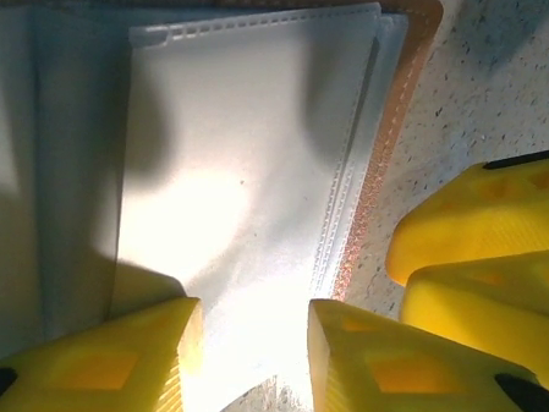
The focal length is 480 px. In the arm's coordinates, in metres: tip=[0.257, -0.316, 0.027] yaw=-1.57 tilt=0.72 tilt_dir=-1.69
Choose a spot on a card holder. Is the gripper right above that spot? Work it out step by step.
Card holder: at (223, 210)
Going straight down, the gripper lands at: (221, 292)
Gap right in the image: about 0.000 m
Gap up in the image: about 0.022 m
Image right, in the arm's axes = (cos(yaw), sin(yaw)) = (cos(-1.57), sin(-1.57)) = (0.001, -1.000)
Image up, in the arm's axes = (-sin(yaw), cos(yaw)) = (1.000, 0.001)
Move = gap right * image right + gap up * image up = 0.000 * (0.001, -1.000) + 0.022 * (1.000, 0.001) = (0.022, 0.000) m
Target = tip + move = (0.257, -0.316) + (0.022, 0.000) = (0.279, -0.316) m
Length of the move = sqrt(0.022^2 + 0.000^2) = 0.022 m
Lined up (within 0.02 m)? 0.022 >= 0.02, so no
